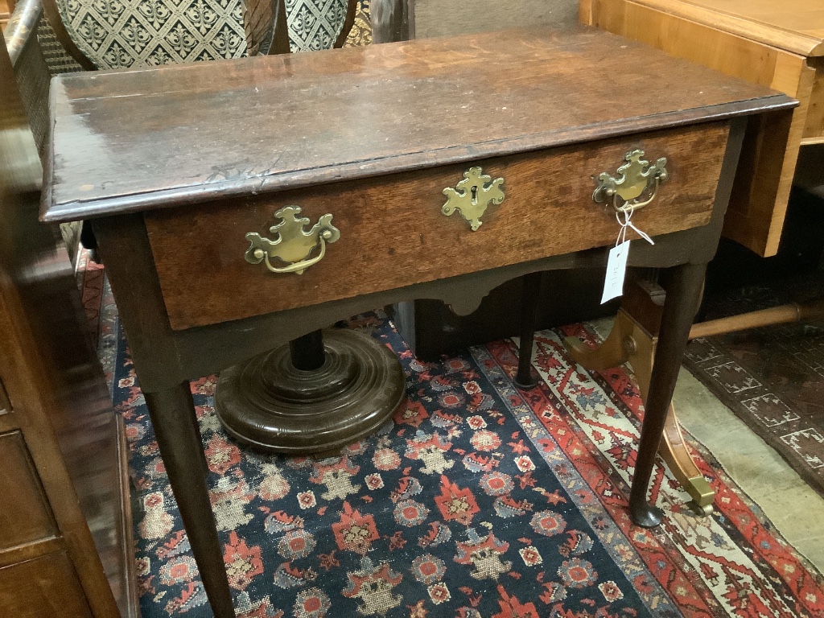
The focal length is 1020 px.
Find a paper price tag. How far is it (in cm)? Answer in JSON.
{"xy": [615, 272], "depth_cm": 112.7}
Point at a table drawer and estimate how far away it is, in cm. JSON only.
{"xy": [421, 230], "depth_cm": 102.2}
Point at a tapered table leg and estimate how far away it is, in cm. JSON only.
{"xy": [664, 382], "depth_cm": 128.4}
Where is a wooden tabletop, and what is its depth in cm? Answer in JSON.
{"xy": [358, 114], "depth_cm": 107.0}
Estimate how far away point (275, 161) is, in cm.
96.7
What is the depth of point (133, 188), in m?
0.920
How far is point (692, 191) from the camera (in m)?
1.105
